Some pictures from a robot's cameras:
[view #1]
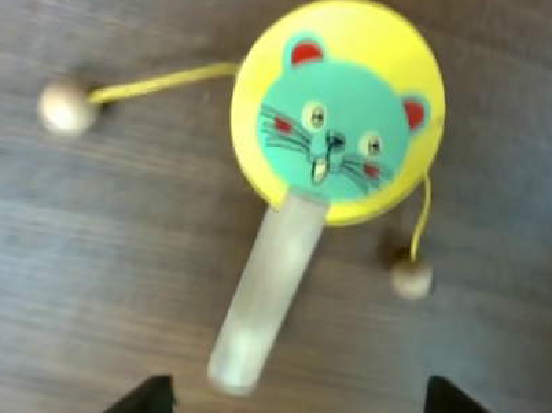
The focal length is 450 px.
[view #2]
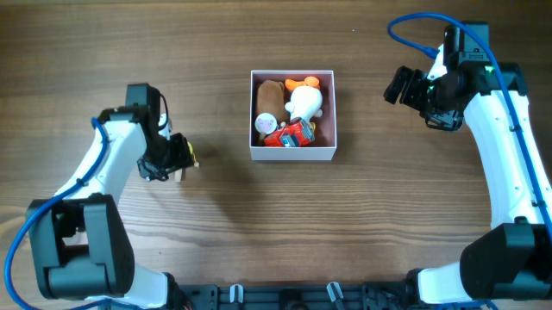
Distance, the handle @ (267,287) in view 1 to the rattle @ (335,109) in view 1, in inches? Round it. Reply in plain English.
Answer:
In the real scene, the handle @ (267,287) in view 1 and the rattle @ (335,109) in view 1 are separated by 2 inches, point to point.
